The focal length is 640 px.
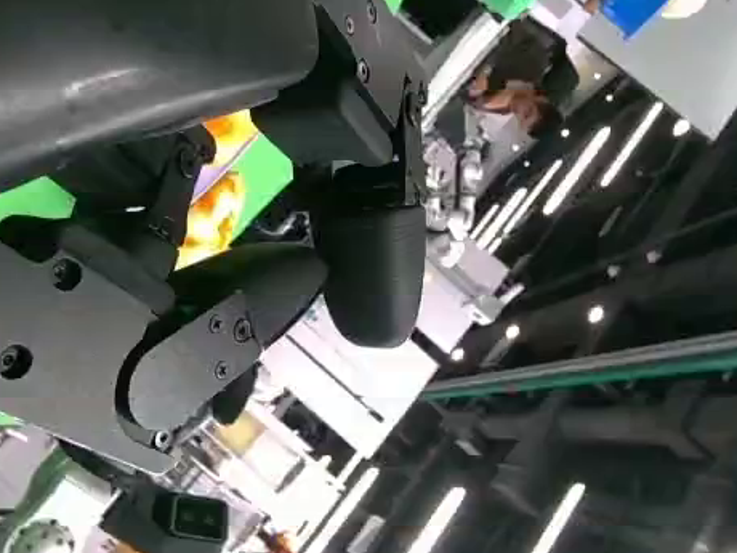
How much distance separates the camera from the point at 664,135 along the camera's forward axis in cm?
526.9

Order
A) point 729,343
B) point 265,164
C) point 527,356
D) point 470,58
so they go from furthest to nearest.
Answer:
point 527,356
point 729,343
point 470,58
point 265,164

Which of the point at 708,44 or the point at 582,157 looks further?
the point at 582,157

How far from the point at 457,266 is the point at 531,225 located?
353.2 centimetres

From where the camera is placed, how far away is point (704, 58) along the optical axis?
1.302m

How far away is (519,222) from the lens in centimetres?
599.4

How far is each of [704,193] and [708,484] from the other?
2.225 m

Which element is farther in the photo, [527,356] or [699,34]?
[527,356]

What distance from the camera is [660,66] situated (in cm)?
127.6

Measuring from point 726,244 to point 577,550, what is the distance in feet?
6.507

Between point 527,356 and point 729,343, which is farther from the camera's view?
point 527,356

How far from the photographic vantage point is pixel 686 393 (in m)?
3.162

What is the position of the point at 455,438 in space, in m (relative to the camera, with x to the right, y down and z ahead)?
(0.644, 1.208, 4.823)

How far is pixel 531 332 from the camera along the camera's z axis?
4879 millimetres

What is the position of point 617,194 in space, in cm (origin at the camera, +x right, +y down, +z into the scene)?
(208.3, -69.4, 538.8)

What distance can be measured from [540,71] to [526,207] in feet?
10.837

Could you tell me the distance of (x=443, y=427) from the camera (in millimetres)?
5187

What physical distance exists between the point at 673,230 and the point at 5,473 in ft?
13.013

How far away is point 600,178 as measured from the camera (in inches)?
220.02

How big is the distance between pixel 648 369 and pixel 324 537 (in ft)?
10.204

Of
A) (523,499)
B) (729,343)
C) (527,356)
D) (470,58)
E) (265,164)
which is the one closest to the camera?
(265,164)

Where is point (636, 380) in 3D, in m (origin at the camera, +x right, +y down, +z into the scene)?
(1.450, 0.564, 3.533)

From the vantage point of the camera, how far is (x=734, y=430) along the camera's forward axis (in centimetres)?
278.3
